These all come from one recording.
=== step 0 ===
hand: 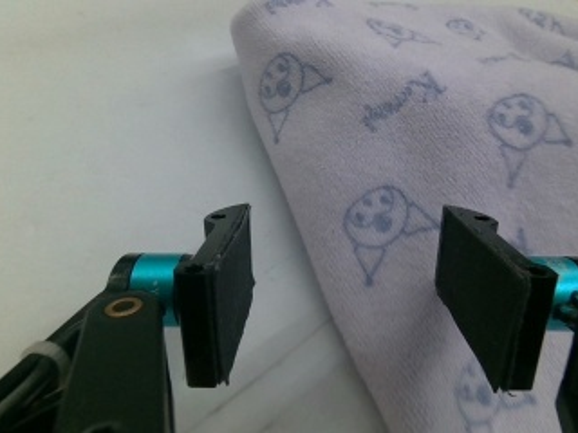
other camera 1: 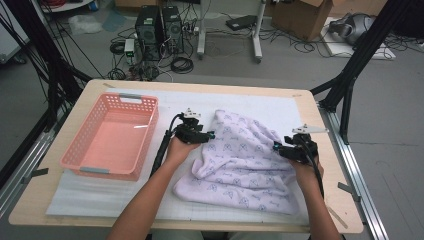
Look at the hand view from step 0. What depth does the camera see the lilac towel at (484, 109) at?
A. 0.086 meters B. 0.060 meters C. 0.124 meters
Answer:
C
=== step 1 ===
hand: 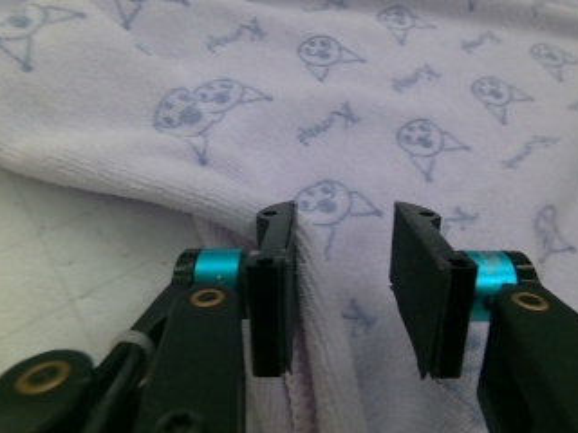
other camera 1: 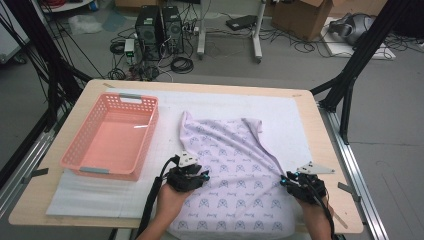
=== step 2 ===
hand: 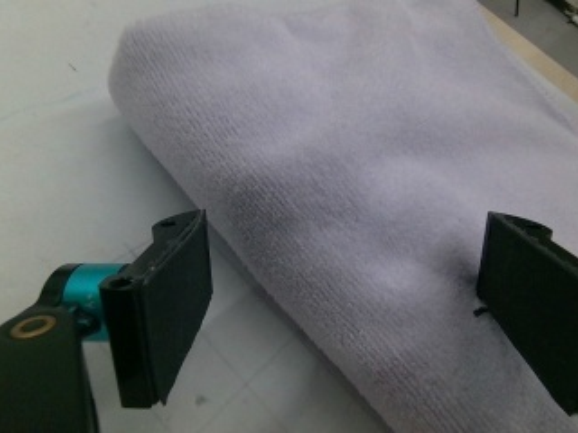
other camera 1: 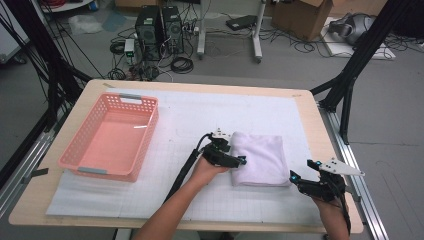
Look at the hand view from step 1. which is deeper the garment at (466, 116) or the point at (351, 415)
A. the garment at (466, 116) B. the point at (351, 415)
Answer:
A
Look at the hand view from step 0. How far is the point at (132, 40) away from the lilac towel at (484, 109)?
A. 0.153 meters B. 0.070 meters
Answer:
A
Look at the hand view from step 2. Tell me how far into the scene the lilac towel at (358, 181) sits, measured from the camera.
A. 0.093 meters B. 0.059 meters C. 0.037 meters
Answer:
A
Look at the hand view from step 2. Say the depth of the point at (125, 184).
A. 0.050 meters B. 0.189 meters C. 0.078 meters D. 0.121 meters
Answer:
D
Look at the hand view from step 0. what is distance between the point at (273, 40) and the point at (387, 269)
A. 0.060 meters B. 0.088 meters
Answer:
B
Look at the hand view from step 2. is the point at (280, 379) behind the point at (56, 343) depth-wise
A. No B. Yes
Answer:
B
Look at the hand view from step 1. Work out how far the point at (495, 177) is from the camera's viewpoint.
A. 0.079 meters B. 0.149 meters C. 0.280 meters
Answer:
B
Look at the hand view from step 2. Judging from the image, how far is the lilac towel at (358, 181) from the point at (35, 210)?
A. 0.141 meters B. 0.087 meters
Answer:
B
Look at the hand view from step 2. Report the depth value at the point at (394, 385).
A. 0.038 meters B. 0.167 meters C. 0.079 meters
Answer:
C
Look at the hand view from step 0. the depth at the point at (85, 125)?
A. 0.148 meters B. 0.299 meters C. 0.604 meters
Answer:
A
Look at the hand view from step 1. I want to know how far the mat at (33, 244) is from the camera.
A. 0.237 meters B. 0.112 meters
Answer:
B
